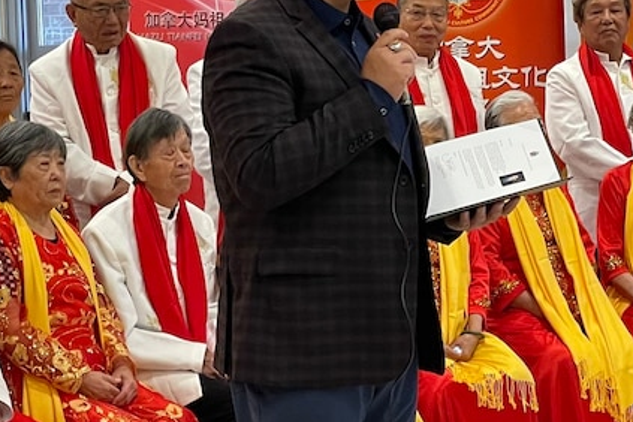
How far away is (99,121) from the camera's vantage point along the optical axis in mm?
5028

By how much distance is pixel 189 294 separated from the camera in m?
4.18

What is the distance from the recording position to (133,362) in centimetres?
403

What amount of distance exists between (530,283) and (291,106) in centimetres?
284

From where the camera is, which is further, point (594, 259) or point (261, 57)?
point (594, 259)

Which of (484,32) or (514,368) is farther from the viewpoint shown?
(484,32)

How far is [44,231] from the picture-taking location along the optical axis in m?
3.94

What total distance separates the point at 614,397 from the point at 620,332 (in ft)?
0.68

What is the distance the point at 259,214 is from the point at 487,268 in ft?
8.88

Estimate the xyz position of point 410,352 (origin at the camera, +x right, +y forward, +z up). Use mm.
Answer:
(126, 2189, -189)

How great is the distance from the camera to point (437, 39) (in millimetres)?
5296

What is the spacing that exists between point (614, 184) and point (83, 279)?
73.0 inches

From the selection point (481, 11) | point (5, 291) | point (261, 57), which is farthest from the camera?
point (481, 11)

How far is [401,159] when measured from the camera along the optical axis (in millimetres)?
2166

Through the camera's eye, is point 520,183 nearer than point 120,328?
Yes

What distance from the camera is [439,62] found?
548cm

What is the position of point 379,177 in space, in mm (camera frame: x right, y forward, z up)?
(83, 2155, 44)

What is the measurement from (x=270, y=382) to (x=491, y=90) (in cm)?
431

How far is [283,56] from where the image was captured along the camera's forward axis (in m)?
2.12

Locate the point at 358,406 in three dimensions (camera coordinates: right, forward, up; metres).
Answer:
(0.06, 2.17, -0.26)

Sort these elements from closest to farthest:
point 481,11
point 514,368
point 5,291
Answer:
point 5,291 → point 514,368 → point 481,11

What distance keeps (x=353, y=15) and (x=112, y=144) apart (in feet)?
9.56

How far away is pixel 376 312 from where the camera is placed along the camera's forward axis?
7.04ft
